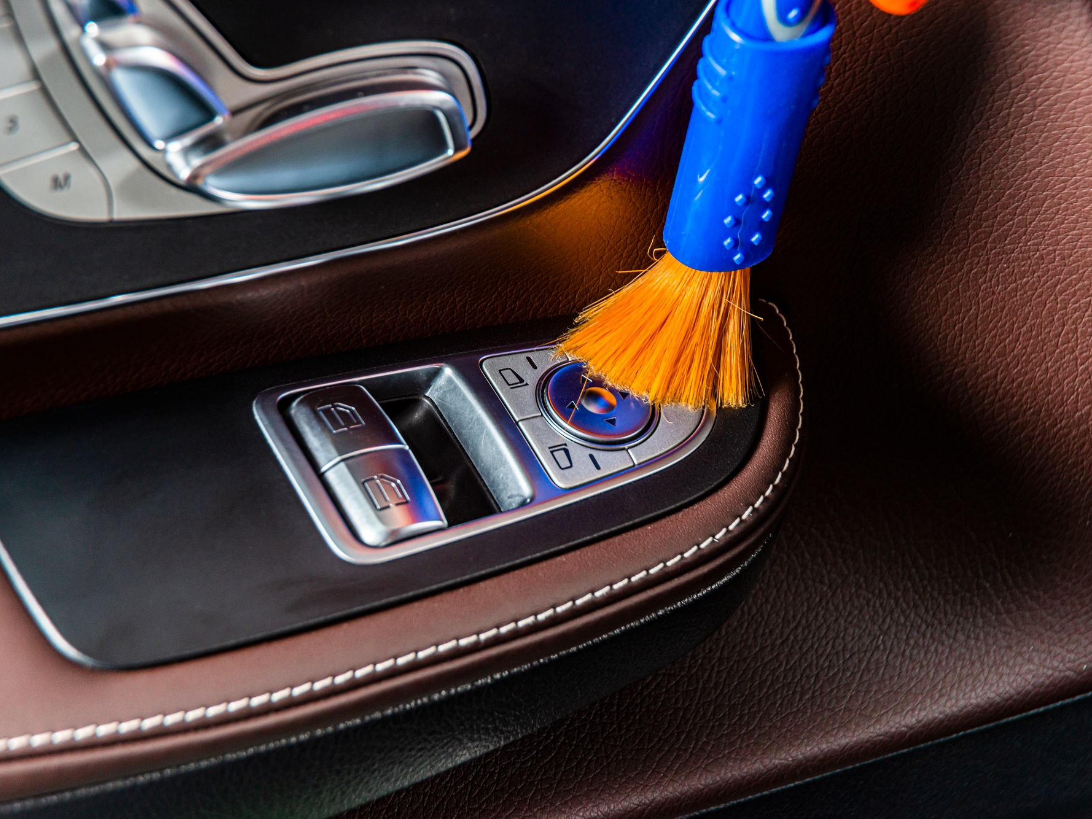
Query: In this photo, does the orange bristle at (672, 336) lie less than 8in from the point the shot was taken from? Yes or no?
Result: No
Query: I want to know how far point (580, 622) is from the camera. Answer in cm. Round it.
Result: Looks like 34cm.
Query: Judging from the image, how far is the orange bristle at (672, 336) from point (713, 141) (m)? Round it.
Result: Just about 0.06m.
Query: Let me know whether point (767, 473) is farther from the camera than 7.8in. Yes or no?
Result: Yes
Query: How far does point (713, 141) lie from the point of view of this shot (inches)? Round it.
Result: Looks like 13in.
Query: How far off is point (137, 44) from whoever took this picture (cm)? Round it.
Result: That's 31cm.
